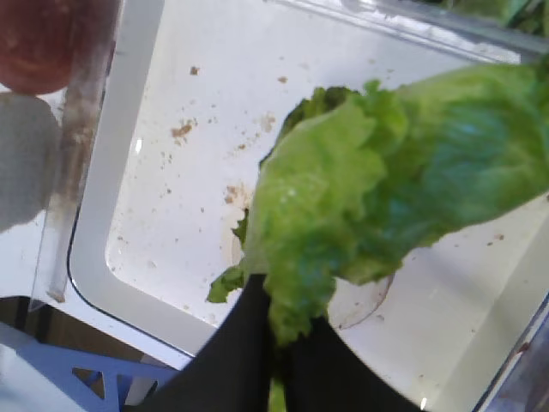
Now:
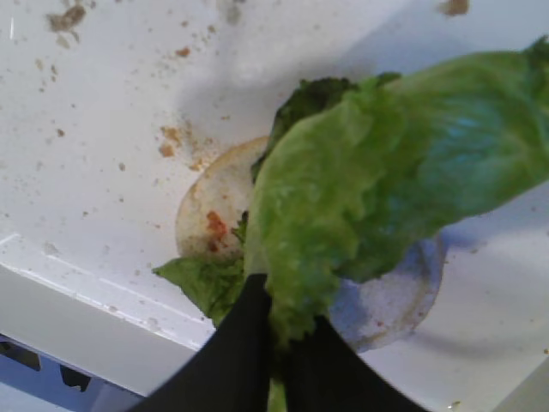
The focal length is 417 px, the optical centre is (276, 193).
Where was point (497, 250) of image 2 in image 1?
[424, 257]
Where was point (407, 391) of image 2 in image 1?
[383, 367]
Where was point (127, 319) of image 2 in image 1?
[195, 315]
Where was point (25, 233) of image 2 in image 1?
[137, 254]
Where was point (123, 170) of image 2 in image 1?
[203, 212]
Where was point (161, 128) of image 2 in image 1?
[227, 186]
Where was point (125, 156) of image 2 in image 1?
[205, 203]
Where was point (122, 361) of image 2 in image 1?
[191, 340]
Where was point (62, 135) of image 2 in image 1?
[170, 191]
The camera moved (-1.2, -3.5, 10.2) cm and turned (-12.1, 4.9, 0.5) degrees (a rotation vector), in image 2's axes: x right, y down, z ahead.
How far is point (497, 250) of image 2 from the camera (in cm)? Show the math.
Same point in image 1: (424, 257)
Lens distortion: small
With the camera's turn undone = (424, 257) rotated by (12.1, -4.9, -0.5) degrees = (384, 167)
Shift in x = 384 − 497 = -113 px
Pixels from centre = 384 − 276 = 108 px
Depth = (focal length × move right − pixels from centre × move ahead) / shift = (417 × (-1.2) − 108 × 10.2) / (-113) = (-500.4 − 1101.6) / (-113) = -1602 / (-113) = 14.2 cm
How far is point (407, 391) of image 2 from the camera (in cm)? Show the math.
Same point in image 1: (383, 367)
Lens distortion: small
With the camera's turn undone = (383, 367) rotated by (12.1, -4.9, -0.5) degrees = (341, 268)
Shift in y = 268 − 391 = -123 px
Pixels from centre = 268 − 193 = 75 px
Depth = (focal length × move down − pixels from centre × move ahead) / shift = (417 × (-3.5) − 75 × 10.2) / (-123) = (-1459.5 − 765) / (-123) = -2224.5 / (-123) = 18.1 cm
